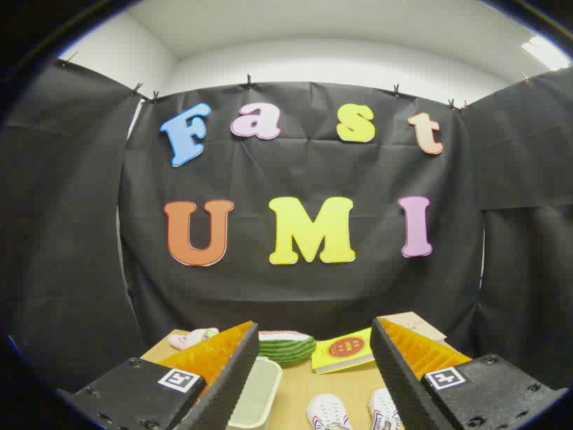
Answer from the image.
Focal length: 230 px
The range from the camera to the watermelon-slice toy seen at (286,346) is 0.58 m.
In this image, the depth of the yellow packet seen at (345,349) is roughly 0.60 m.
The photo places the point at (301,349) at a depth of 0.60 m.
From the camera's viewpoint, the farther of the point at (214,378) and the point at (346,389) is the point at (346,389).
The distance between the lens and the point at (322,155) is 0.92 m.
In this image, the depth of the point at (389,173) is roughly 0.88 m.
